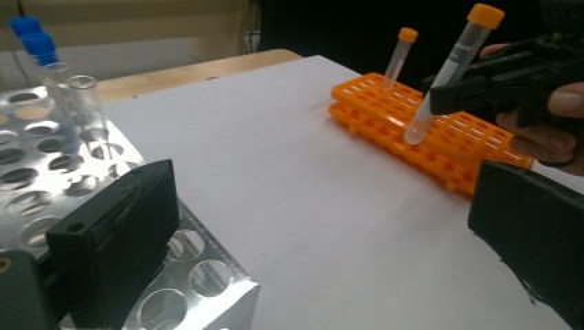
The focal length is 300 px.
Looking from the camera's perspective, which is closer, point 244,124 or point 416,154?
point 416,154

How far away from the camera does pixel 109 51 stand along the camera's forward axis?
2073 millimetres

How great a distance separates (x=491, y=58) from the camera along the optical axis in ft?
0.846

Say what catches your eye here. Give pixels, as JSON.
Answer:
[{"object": "orange rack", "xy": [427, 129]}]

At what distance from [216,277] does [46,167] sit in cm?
12.6

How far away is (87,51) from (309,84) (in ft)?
7.056

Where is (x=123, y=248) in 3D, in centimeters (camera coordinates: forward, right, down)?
(6.5, -3.7, 1.8)

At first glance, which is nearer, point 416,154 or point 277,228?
point 277,228

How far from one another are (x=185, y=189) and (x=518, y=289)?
1.015ft

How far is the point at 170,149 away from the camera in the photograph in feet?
1.053

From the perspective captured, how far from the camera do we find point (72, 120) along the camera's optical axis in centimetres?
21.2

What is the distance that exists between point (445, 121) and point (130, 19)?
1.528 metres

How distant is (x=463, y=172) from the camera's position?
332mm

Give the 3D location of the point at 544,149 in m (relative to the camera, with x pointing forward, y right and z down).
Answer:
(0.257, 0.219, -0.014)

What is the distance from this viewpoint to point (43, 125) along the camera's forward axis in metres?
0.203

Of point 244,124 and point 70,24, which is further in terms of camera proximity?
point 70,24

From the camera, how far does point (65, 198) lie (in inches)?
6.32

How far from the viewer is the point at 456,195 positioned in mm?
345
